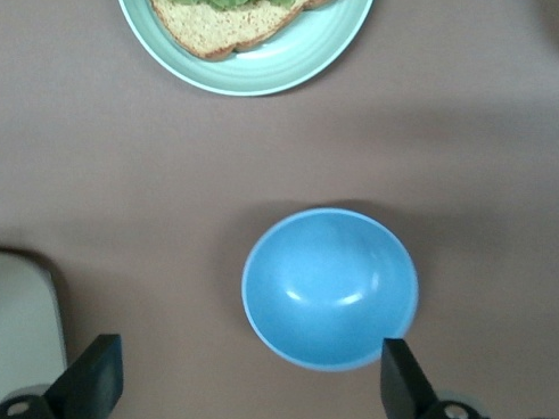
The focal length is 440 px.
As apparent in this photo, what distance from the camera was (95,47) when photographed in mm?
363

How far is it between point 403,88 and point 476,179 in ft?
0.32

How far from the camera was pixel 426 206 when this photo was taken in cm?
37.5

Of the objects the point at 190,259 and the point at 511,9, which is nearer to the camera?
the point at 511,9

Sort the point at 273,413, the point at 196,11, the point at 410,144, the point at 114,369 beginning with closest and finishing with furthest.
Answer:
the point at 114,369
the point at 196,11
the point at 410,144
the point at 273,413

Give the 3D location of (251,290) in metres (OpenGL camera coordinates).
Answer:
(-0.023, -0.065, -0.357)

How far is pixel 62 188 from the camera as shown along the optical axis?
396 mm

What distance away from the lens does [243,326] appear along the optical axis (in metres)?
0.42

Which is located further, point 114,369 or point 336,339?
point 336,339

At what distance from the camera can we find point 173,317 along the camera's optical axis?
1.379 ft

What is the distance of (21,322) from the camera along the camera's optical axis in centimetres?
35.8

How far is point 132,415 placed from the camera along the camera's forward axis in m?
0.45

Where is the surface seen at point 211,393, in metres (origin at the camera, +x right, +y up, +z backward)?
(-0.067, -0.180, -0.437)

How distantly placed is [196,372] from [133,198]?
7.08 inches

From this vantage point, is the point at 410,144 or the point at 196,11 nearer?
the point at 196,11

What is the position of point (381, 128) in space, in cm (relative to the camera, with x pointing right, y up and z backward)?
(8.5, 6.7, -36.2)

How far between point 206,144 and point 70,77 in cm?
12.9

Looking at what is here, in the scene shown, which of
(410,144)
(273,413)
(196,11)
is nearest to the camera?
(196,11)

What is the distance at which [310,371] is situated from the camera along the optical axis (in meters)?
0.42

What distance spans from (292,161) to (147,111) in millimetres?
131

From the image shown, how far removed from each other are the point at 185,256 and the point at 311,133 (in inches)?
6.27

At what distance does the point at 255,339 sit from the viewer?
42.0 centimetres

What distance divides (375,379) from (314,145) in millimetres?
228
